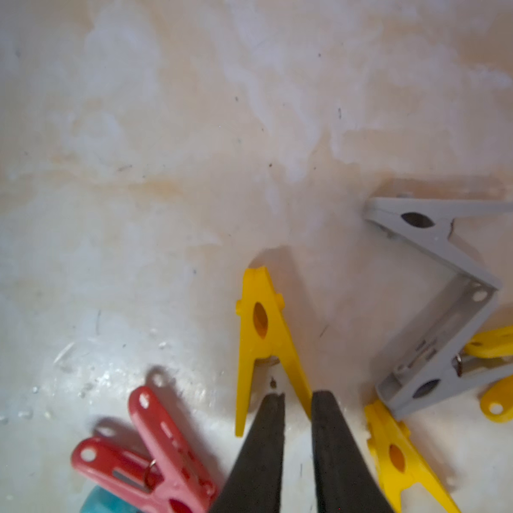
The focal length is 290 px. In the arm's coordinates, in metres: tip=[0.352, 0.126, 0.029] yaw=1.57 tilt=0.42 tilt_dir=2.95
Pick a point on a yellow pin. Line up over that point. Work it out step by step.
Yellow pin: at (263, 329)
Going straight down, the gripper lands at: (305, 410)
Offset right in the picture ≈ -0.015 m
Offset up in the picture ≈ 0.026 m
Picture right, in the arm's axes = (cos(yaw), sin(yaw)) = (cos(1.57), sin(1.57)) = (0.001, 1.000)
Picture up, in the arm's axes = (-sin(yaw), cos(yaw)) = (-1.000, 0.001)
Move = offset right × picture right + offset up × picture up = -0.015 × (0.001, 1.000) + 0.026 × (-1.000, 0.001) = (-0.026, -0.015) m
Goal = tip + move = (0.352, 0.126) + (-0.026, -0.015) = (0.326, 0.111) m
Distance to move = √((-0.026)² + (-0.015)²) = 0.030 m
Lined up before moving (within 0.02 m)? 0.030 ≥ 0.02, so no
